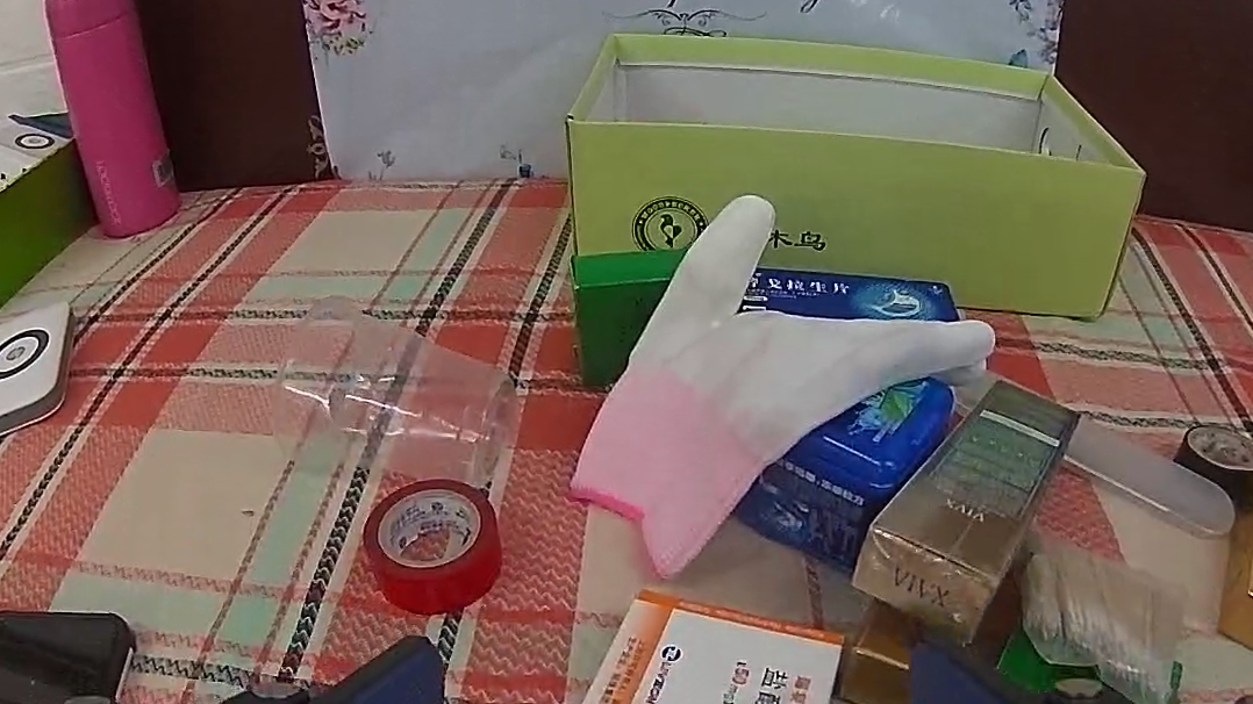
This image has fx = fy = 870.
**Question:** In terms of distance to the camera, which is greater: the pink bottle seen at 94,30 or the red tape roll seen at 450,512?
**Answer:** The pink bottle, it's more distant.

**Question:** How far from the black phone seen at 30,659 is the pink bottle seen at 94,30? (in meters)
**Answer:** About 0.401 meters.

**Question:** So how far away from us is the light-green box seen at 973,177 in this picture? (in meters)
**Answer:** Its depth is about 0.370 meters.

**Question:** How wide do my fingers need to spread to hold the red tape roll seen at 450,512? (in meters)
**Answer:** About 0.044 meters across.

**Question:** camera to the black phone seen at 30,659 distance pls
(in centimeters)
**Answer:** Depth: 23.5 centimeters.

